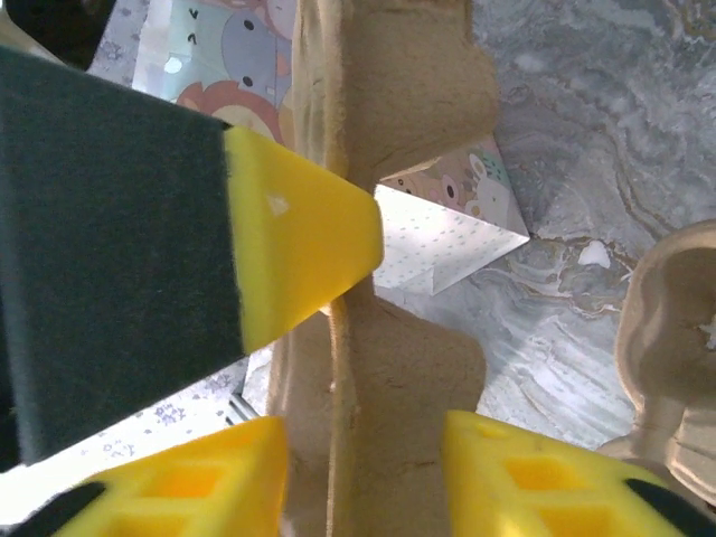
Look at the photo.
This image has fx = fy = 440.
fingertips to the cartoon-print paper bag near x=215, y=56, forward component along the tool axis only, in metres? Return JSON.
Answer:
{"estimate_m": 0.159}
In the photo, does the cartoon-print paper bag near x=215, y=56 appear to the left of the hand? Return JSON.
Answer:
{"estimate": true}
